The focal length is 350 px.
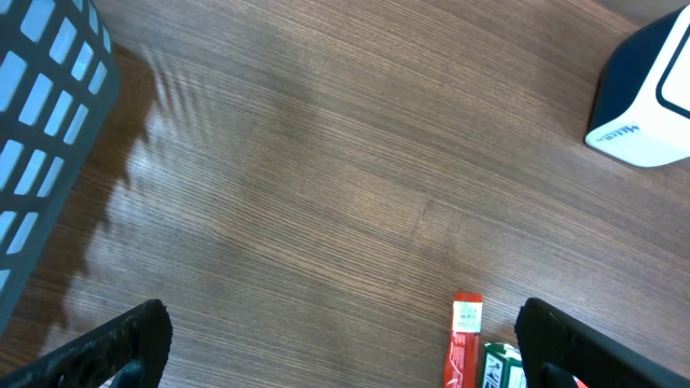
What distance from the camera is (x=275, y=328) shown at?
0.28 meters

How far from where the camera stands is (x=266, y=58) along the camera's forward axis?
12.13 inches

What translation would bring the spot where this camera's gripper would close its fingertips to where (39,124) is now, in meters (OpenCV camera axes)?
(-0.166, -0.072, 0.093)

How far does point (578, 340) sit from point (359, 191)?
241mm

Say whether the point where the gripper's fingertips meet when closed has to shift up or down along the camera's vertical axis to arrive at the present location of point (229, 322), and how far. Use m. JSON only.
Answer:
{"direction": "down", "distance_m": 0.067}

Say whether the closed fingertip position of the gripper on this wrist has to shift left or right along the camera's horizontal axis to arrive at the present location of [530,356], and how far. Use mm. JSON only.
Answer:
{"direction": "right", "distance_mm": 48}

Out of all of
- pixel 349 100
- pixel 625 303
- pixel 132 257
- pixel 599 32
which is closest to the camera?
pixel 132 257

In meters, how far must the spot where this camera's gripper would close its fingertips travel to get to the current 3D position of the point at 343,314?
0.21

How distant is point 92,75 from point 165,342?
0.21 metres

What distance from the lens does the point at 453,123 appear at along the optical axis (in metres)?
0.33

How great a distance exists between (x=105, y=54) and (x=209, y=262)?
16.4 cm

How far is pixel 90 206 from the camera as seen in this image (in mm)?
269

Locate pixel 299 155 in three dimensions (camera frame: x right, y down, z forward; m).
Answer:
(-0.041, -0.034, 0.302)

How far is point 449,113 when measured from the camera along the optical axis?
0.33m

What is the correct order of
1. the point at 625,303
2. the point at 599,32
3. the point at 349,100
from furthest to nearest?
the point at 599,32
the point at 625,303
the point at 349,100

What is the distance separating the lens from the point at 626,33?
0.39 metres

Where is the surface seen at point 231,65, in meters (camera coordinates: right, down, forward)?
(-0.100, -0.112, 0.302)

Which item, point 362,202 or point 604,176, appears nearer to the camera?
point 362,202

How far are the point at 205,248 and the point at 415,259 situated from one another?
0.580 ft

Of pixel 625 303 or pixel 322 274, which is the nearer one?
pixel 322 274

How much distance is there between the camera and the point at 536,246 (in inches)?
13.05

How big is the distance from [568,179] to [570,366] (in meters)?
0.33

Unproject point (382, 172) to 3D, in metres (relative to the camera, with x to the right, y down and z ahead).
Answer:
(0.032, -0.020, 0.314)

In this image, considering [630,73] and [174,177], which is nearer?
[174,177]

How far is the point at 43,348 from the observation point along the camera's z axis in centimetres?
25.1

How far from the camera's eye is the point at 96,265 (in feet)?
0.87

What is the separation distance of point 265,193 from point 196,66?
12.4 cm
